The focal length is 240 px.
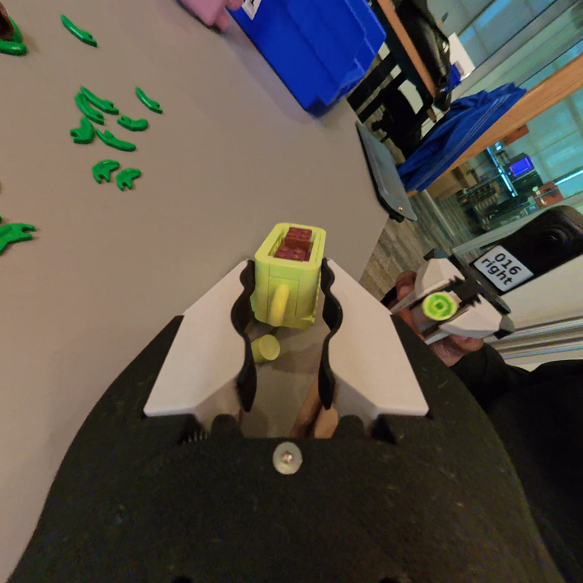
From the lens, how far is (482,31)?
14.548ft

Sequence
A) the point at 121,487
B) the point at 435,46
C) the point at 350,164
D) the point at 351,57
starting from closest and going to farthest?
1. the point at 121,487
2. the point at 351,57
3. the point at 350,164
4. the point at 435,46

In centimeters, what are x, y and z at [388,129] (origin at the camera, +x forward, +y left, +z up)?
(183.4, -72.5, 121.2)

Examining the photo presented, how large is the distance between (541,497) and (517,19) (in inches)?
285.88

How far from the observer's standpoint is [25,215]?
110 millimetres

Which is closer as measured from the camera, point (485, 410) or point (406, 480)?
point (406, 480)

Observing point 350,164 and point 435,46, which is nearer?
point 350,164

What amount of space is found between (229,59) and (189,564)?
1.231 ft

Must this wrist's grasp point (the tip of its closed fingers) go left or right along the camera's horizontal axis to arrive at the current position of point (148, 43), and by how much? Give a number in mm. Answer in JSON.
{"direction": "left", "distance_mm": 115}

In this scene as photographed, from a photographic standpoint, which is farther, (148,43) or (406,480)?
(148,43)

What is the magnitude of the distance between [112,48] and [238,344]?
23.6 centimetres

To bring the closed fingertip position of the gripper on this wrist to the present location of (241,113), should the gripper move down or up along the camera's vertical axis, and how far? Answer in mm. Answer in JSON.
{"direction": "up", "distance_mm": 163}

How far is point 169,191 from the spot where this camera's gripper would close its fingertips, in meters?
0.096

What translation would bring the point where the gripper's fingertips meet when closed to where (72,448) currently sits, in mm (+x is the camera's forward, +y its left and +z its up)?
(-98, 49, -50)

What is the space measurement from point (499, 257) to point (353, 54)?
10.84 inches

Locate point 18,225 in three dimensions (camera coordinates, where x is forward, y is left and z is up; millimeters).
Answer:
(105, 117, 28)

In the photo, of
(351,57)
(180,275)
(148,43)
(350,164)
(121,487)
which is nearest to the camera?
(121,487)

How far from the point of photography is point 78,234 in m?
0.120

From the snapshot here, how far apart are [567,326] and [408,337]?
318.3cm

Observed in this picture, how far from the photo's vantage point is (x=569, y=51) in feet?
12.437

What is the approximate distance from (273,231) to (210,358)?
0.100 meters

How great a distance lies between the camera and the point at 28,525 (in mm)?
82

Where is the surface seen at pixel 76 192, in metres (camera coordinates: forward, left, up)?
(0.126, 0.111, 0.051)

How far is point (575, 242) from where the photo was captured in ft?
0.650

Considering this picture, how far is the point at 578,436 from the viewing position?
201 millimetres

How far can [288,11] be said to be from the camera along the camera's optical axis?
0.913 ft

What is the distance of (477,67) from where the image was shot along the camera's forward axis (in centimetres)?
467.3
